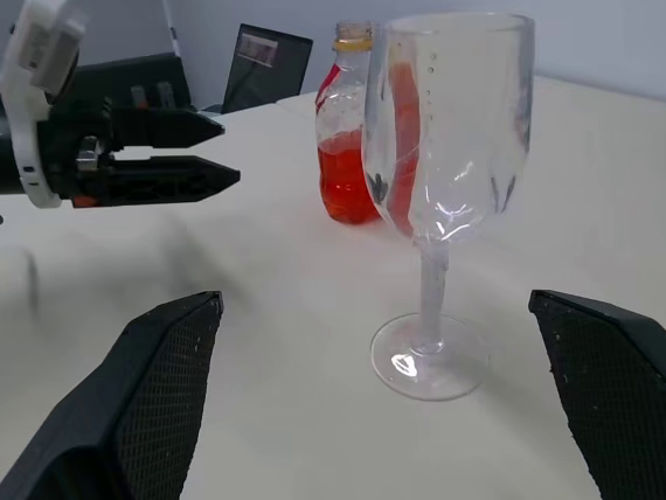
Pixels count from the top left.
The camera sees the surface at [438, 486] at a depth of 19.8 cm.
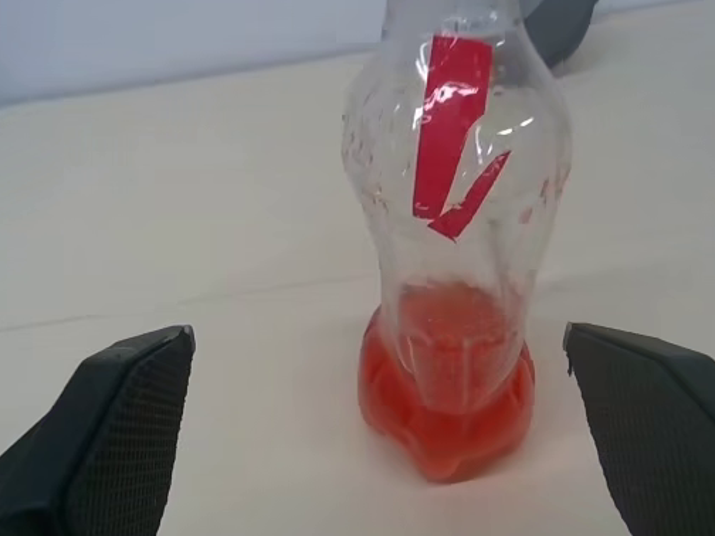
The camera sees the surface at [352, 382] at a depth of 20.9 cm.
